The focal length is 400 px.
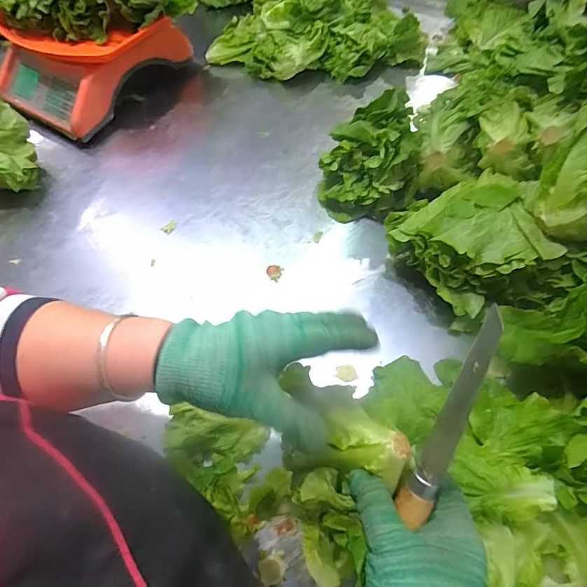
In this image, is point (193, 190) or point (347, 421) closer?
point (347, 421)

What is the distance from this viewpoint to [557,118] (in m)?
0.46

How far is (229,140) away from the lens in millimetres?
703

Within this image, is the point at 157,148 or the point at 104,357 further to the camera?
the point at 157,148

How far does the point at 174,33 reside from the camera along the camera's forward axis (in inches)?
29.08

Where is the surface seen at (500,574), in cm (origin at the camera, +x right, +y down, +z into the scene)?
(16.2, 22.0, 31.3)

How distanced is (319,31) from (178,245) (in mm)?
494

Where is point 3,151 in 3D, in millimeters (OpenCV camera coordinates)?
(-451, -220, 620)

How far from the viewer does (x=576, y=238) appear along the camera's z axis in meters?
0.41

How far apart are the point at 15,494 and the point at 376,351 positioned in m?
0.37

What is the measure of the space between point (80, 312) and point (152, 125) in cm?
56.1

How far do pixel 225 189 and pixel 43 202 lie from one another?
0.972ft

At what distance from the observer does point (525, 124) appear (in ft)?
1.60

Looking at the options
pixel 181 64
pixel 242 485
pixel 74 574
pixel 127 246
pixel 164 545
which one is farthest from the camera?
pixel 181 64

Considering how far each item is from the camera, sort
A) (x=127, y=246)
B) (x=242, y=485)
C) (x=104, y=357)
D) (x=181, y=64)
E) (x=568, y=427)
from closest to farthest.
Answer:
(x=104, y=357)
(x=568, y=427)
(x=242, y=485)
(x=127, y=246)
(x=181, y=64)

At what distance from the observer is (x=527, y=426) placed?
0.37 m

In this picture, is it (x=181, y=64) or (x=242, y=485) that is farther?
(x=181, y=64)

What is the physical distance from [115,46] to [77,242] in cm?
33.5

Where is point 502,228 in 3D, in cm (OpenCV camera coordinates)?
(22.9, -7.1, 43.7)

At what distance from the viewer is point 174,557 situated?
0.21 meters

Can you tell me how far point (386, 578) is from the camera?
222 mm

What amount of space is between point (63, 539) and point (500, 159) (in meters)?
0.55

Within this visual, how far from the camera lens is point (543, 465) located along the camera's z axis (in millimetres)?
361
